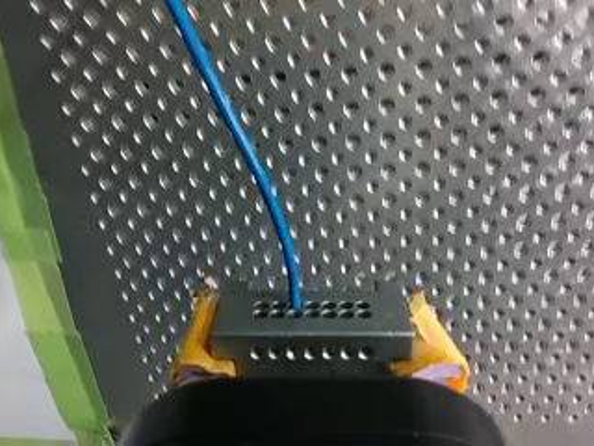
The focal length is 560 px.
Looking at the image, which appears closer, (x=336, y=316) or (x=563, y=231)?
(x=336, y=316)

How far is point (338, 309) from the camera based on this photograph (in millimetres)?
120

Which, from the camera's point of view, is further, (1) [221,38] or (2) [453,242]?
(2) [453,242]

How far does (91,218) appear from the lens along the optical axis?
1.241 feet

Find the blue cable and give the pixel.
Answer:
(251,158)

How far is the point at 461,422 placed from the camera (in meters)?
0.076

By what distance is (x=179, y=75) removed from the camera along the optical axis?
1.064 feet

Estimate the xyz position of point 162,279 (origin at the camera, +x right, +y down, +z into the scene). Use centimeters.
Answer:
(-9.6, 4.0, 39.8)

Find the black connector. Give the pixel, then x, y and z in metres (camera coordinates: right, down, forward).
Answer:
(312, 314), at (0.003, 0.020, 0.120)

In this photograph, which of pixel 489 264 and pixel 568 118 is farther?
pixel 489 264

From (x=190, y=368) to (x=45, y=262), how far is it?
1.079 ft

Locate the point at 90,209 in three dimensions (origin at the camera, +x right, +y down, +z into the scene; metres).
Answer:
(-0.138, -0.009, 0.375)

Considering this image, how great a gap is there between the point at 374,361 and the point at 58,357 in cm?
40.0

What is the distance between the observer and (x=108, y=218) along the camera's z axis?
1.235ft

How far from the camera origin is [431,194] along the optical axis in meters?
0.341

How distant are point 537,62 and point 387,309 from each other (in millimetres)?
236

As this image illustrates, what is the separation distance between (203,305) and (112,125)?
246mm

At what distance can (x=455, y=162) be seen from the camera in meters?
0.333

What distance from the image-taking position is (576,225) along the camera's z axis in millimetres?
339
